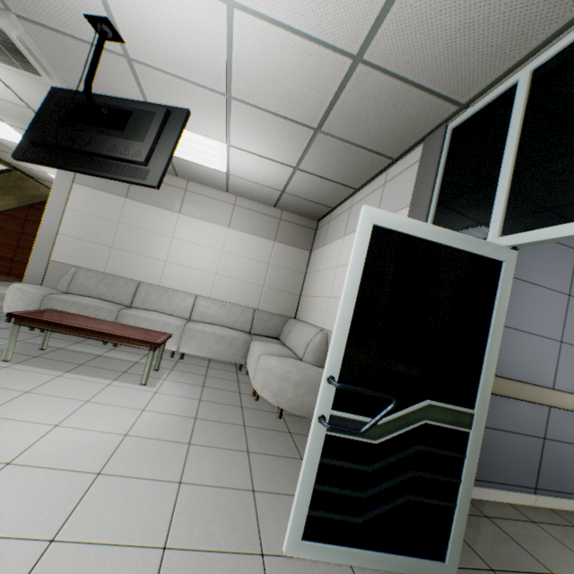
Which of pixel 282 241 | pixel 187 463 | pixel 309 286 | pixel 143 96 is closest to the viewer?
pixel 187 463

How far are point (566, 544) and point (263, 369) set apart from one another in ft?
9.98

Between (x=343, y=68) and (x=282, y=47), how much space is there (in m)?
0.52

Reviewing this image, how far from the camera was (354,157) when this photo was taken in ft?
11.6

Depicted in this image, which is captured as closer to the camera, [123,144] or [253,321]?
[123,144]

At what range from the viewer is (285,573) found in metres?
1.44

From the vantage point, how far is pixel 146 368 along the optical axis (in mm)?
3396

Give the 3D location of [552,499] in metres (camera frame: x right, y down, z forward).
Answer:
(2.62, 2.10, 2.84)

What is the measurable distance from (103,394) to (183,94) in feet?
10.8

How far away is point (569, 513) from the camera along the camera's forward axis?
2.81m

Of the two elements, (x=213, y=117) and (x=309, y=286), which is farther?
(x=309, y=286)

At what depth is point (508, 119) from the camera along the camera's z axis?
2.04m

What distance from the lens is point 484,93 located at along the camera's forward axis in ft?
7.44

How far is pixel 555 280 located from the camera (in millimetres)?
2922

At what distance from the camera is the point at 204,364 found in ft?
16.3

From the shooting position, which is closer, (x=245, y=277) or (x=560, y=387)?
(x=560, y=387)

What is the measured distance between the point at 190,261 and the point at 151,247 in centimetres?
78

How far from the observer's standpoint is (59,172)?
208 inches

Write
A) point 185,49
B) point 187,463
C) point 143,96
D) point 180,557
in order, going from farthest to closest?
point 143,96
point 185,49
point 187,463
point 180,557

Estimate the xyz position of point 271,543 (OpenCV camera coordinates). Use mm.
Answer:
(-88, 1431, 1604)

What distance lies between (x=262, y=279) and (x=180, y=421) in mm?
3668

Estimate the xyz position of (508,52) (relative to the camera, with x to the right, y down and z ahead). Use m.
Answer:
(1.47, -1.56, 1.91)

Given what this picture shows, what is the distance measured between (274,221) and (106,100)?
12.3 ft
